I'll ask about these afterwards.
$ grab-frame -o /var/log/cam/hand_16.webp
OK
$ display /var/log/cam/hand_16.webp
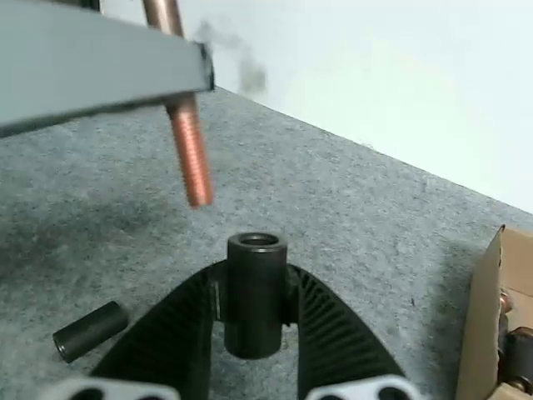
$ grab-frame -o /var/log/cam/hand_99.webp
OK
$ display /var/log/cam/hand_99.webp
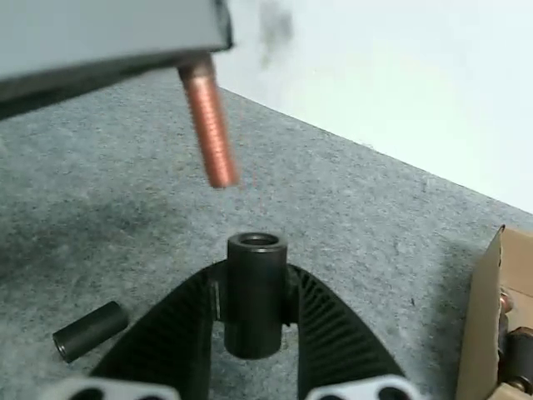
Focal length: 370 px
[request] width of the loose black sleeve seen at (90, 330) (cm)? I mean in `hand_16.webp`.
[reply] 1.7 cm
